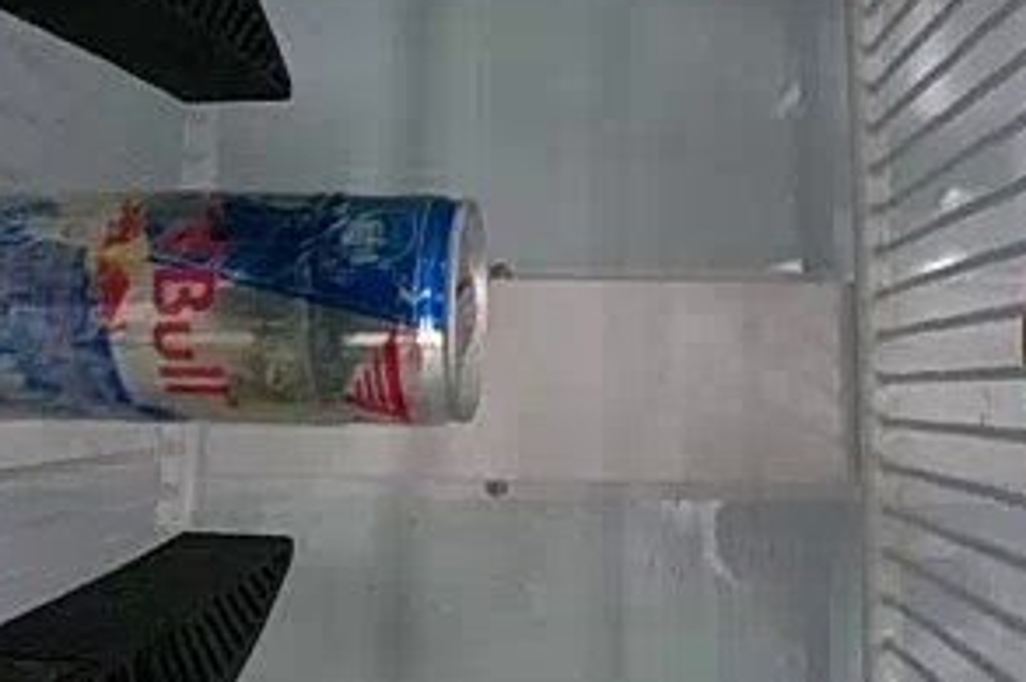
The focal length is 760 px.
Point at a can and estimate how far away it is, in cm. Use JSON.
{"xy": [292, 309], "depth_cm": 15.0}
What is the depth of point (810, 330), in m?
0.31
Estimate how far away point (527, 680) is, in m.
0.31
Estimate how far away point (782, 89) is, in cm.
32.9
